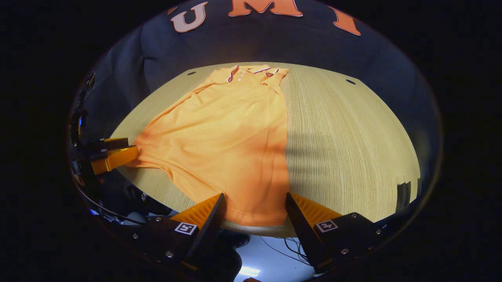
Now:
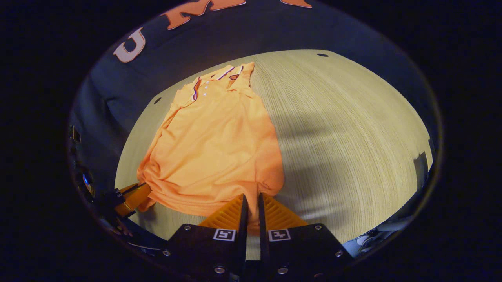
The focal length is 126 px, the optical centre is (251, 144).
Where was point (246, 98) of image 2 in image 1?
[273, 92]
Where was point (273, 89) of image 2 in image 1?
[297, 93]
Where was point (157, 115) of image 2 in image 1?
[188, 84]
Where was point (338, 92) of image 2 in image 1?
[347, 111]
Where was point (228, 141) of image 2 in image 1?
[248, 116]
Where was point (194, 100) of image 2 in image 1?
[229, 81]
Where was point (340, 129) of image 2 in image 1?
[338, 133]
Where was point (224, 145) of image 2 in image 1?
[244, 117]
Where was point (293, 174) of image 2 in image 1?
[291, 150]
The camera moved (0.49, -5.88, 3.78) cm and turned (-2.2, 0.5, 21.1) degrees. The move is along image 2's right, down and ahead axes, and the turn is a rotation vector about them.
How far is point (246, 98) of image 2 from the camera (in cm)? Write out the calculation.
In image 1: (273, 92)
Lens distortion: too large to triangulate
Estimated depth ≈ 24.2 cm
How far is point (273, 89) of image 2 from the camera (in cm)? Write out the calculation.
In image 1: (297, 93)
Lens distortion: too large to triangulate
Estimated depth ≈ 24.4 cm
